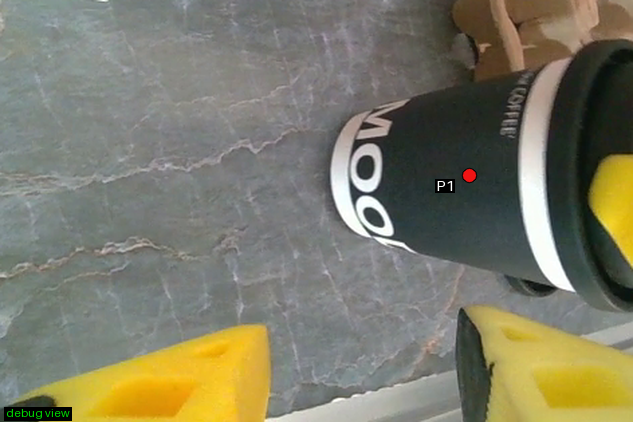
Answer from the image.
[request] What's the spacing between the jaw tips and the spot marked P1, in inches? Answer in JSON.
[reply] {"estimate_in": 3.4}
